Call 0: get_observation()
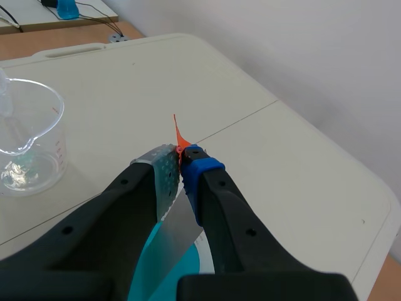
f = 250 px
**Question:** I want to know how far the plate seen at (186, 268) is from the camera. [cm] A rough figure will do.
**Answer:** 23 centimeters

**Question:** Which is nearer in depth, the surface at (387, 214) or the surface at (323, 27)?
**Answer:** the surface at (387, 214)

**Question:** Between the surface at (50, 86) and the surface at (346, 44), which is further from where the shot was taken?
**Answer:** the surface at (346, 44)

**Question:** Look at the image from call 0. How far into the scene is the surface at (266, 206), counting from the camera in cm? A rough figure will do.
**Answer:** 33 centimeters

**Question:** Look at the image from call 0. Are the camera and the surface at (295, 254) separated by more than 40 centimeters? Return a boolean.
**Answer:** false

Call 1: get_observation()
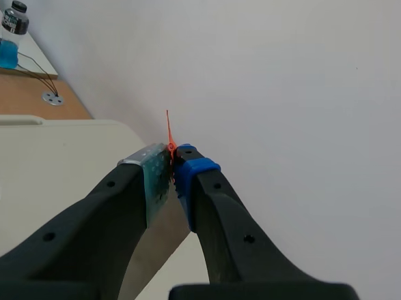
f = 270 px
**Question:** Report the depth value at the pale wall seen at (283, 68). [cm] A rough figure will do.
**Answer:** 60 centimeters

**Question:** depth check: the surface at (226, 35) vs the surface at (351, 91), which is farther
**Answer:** the surface at (226, 35)

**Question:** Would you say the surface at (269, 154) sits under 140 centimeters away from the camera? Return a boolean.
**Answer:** true

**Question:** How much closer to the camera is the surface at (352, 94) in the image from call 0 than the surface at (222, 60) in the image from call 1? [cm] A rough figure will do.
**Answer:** 16 centimeters

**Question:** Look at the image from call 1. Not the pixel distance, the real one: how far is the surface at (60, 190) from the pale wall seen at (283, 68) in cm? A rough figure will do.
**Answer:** 52 centimeters

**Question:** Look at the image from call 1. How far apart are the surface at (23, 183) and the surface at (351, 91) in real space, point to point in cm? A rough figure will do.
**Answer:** 62 centimeters

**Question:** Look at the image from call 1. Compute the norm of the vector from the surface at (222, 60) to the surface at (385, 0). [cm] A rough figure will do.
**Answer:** 35 centimeters

